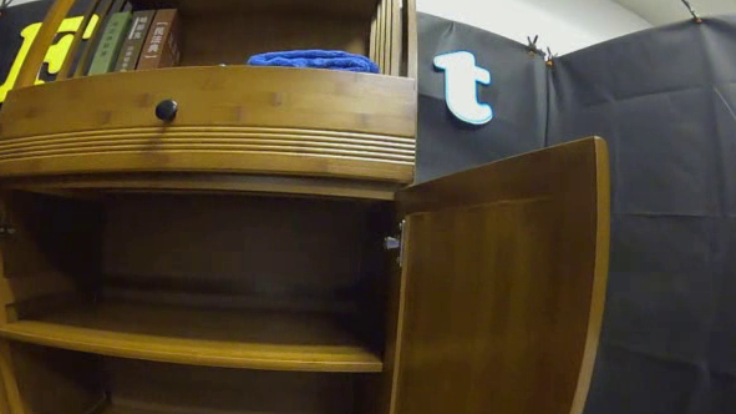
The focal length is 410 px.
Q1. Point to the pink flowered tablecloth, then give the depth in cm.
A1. Can't see any pink flowered tablecloth.

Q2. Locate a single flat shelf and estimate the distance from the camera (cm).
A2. (188, 341), 44.6cm

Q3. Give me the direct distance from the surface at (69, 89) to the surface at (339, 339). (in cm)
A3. 54.4

